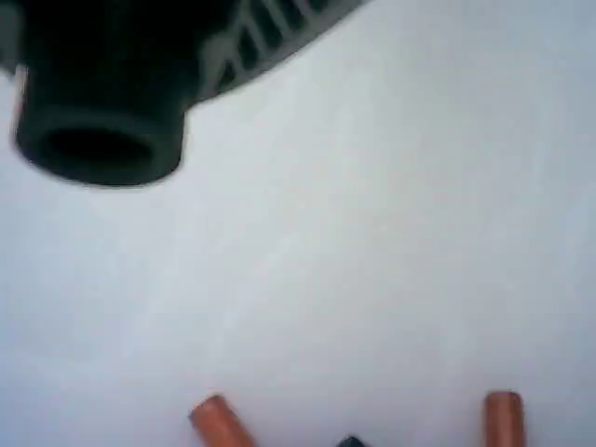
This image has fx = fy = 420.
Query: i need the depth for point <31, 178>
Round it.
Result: About 23 cm.
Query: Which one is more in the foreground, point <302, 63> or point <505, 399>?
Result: That's point <302, 63>.
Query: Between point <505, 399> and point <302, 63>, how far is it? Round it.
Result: I'd say 23 cm.
